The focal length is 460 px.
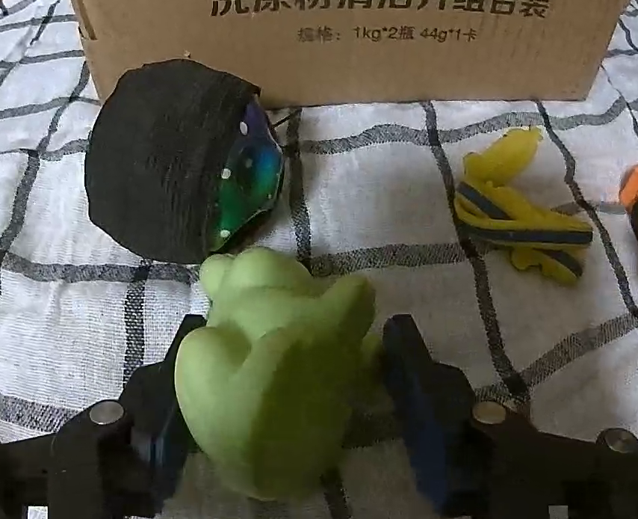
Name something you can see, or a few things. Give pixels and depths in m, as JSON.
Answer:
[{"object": "yellow strap toy", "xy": [518, 203], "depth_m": 0.147}, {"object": "green rubber toy", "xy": [276, 368], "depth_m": 0.078}]

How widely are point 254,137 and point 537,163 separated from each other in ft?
0.387

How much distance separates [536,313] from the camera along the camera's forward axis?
134 mm

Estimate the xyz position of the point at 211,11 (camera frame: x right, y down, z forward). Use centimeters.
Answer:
(-3.7, -8.6, 14.0)

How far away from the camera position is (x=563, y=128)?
18.1 centimetres

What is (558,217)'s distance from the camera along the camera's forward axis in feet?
0.466

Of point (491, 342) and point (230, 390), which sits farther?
point (491, 342)

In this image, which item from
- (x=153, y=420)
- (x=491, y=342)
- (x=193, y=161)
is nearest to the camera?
(x=153, y=420)

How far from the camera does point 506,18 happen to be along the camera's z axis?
0.154 meters

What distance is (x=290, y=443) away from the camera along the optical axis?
8.1cm

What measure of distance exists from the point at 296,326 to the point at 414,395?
2.7 centimetres

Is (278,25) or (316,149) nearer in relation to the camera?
(278,25)

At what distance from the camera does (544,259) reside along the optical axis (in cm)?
13.8

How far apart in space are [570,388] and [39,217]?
0.609ft

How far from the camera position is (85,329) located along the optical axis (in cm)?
12.7

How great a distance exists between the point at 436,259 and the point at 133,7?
135 mm

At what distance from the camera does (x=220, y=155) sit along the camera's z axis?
0.357ft

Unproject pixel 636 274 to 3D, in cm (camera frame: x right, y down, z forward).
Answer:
(11.7, 0.9, 14.0)
